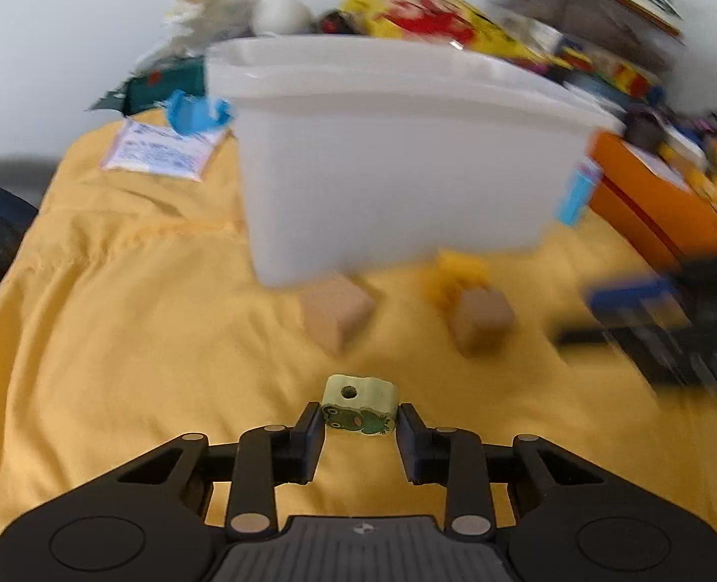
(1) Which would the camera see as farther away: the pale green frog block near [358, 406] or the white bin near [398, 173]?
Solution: Probably the white bin.
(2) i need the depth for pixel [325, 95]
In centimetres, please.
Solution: Depth: 15.1 cm.
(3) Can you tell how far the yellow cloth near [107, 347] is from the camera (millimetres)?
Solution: Close to 182 mm.
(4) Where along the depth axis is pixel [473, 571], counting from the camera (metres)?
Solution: 0.043 m or so.
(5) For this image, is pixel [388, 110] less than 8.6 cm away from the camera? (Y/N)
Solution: N.
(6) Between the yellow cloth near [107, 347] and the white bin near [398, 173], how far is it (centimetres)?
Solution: Straight line: 19.5 cm.
